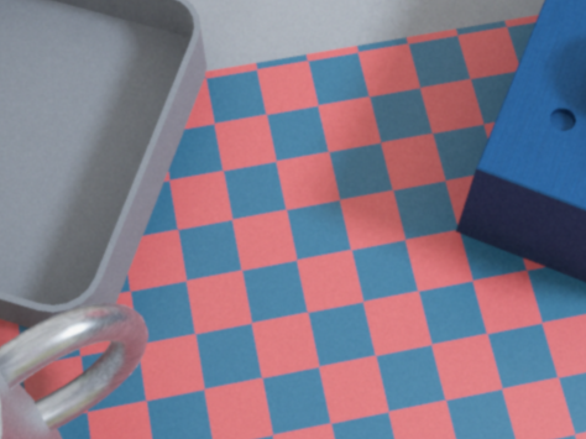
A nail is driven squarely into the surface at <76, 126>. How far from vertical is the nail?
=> 0°
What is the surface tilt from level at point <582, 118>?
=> 1°
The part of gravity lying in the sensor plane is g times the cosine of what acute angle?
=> 67°
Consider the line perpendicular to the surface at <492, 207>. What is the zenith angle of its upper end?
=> 90°
